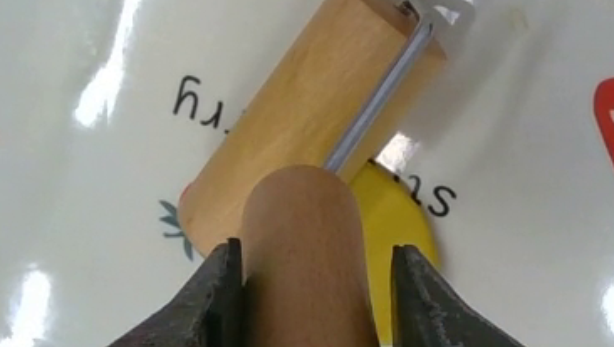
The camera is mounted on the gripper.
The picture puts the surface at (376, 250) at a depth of 25.1 cm.
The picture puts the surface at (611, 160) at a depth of 22.1 cm.
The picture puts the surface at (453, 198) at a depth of 24.0 cm.
